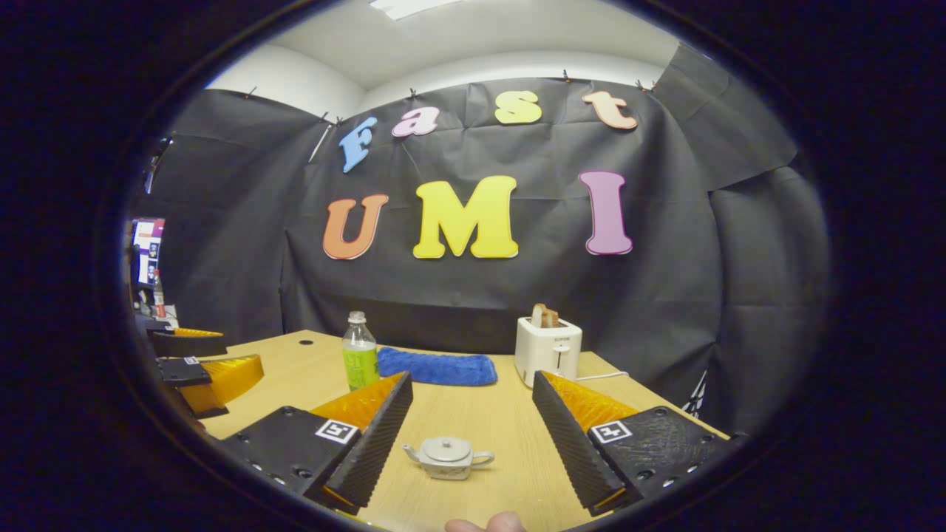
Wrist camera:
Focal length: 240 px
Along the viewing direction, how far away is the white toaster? Around 46.0 centimetres
